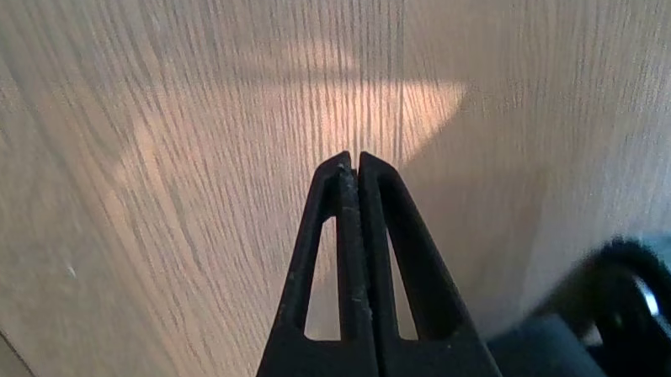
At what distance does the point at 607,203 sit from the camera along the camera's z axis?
51.3 cm

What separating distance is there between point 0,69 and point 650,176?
52.1cm

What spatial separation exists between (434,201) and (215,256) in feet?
0.639

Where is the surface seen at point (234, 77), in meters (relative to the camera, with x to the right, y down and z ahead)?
(-0.069, -0.074, 0.370)

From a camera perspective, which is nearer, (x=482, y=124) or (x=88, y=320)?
(x=482, y=124)

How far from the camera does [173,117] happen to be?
0.380 meters

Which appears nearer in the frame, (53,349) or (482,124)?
(482,124)

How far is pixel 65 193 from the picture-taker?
1.314ft

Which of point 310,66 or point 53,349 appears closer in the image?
point 310,66

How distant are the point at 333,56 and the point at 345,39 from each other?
1.4 centimetres

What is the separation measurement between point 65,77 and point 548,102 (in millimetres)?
347

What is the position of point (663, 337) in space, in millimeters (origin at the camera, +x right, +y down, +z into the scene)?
(263, 120, 449)

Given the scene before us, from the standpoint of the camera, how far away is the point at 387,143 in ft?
1.407

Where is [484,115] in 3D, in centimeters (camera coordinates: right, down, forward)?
(11.3, -5.5, 42.7)

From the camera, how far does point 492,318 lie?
0.598 metres

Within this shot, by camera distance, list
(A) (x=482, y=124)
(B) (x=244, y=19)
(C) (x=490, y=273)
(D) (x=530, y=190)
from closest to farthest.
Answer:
1. (B) (x=244, y=19)
2. (A) (x=482, y=124)
3. (D) (x=530, y=190)
4. (C) (x=490, y=273)

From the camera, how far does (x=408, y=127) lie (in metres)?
0.422

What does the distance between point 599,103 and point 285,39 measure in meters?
0.254

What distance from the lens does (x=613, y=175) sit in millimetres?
492

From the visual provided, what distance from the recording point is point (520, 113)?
432 millimetres

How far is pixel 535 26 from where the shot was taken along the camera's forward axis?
387 millimetres

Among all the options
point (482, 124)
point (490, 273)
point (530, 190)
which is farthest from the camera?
point (490, 273)

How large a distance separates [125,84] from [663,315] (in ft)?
1.487
